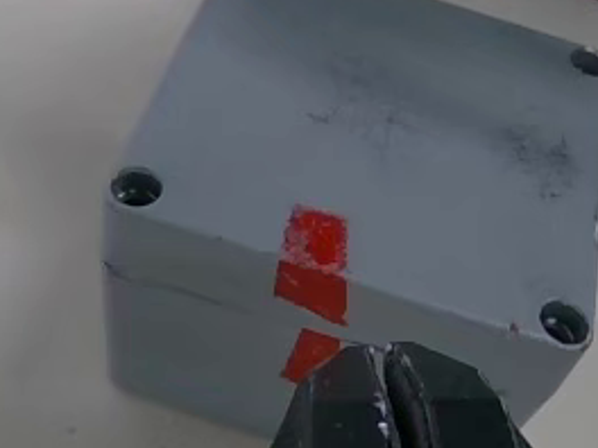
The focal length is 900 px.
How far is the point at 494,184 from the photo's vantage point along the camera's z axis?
0.481 ft

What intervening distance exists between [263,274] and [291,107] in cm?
3.2

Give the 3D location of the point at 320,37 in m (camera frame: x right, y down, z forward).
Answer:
(0.004, -0.033, 0.161)

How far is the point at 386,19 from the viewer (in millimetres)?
167

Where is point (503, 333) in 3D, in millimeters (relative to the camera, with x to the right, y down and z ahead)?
(30, 16, 129)

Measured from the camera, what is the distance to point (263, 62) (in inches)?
6.08

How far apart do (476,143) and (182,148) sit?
5.0 cm

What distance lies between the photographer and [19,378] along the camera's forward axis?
173mm

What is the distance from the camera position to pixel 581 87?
0.166 metres

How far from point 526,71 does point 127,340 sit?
0.087 meters

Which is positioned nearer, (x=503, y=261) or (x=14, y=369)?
(x=503, y=261)

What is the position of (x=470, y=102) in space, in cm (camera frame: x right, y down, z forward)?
(3.0, -2.1, 15.8)

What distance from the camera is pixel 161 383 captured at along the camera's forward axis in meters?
0.163

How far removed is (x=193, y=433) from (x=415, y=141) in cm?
7.1

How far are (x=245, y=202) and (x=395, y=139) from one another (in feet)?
0.098

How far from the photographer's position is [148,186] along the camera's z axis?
13.6cm

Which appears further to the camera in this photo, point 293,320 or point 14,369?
point 14,369

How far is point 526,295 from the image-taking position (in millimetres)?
133

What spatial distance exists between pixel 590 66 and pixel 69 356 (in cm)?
11.6

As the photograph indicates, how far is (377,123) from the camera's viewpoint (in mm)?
151
